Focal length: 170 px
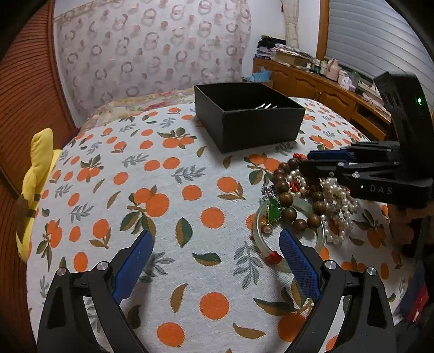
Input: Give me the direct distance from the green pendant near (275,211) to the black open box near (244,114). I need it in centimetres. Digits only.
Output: 11
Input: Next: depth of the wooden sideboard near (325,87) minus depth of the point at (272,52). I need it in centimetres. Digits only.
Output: -43
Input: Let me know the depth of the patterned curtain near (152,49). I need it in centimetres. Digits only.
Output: 130
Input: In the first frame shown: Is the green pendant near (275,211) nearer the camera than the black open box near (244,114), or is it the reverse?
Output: green pendant
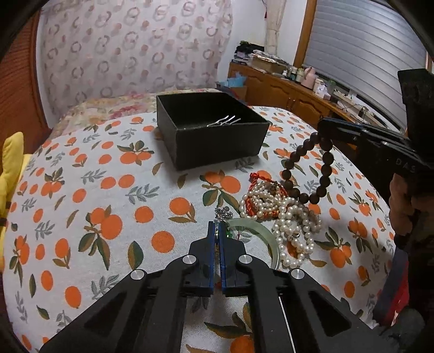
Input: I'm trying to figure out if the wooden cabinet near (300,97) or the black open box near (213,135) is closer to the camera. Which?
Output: black open box
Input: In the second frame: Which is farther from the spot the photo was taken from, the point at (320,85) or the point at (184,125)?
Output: point at (320,85)
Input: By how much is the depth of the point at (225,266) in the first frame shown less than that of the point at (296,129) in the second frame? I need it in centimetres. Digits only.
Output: 24
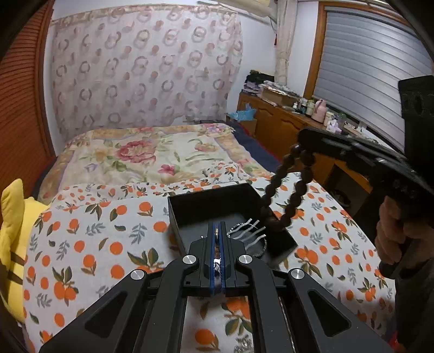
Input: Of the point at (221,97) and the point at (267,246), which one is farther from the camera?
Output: point at (221,97)
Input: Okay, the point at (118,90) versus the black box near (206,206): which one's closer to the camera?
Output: black box near (206,206)
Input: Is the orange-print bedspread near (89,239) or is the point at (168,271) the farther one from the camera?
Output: orange-print bedspread near (89,239)
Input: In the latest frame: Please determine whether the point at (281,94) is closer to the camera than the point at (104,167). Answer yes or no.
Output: no
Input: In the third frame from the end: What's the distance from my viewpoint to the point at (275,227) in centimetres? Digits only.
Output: 14
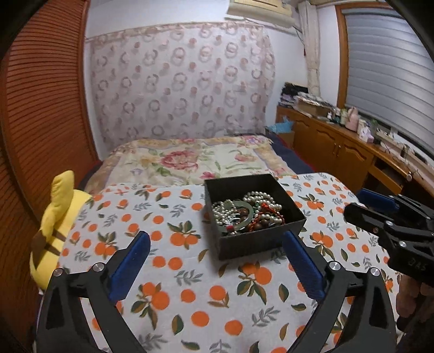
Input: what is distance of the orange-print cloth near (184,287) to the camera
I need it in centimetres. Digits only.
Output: 18
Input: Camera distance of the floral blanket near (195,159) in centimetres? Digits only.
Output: 109
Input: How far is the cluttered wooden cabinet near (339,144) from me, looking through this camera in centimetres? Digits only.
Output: 117
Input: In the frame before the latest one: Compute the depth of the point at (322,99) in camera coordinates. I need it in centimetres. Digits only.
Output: 142
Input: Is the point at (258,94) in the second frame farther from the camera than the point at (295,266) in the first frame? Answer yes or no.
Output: yes
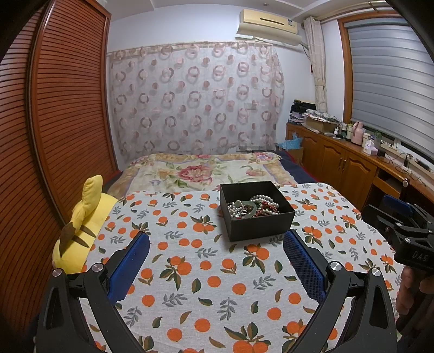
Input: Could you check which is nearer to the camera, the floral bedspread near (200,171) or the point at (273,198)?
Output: point at (273,198)
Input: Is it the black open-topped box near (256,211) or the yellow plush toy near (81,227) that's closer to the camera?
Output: black open-topped box
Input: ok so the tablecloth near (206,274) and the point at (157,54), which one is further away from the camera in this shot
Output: point at (157,54)
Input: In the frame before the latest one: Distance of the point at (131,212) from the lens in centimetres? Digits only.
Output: 29
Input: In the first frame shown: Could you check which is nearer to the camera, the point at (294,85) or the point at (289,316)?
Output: point at (289,316)
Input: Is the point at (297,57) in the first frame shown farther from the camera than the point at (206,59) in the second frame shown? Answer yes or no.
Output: no
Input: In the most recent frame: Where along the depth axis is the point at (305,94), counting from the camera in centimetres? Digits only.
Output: 195
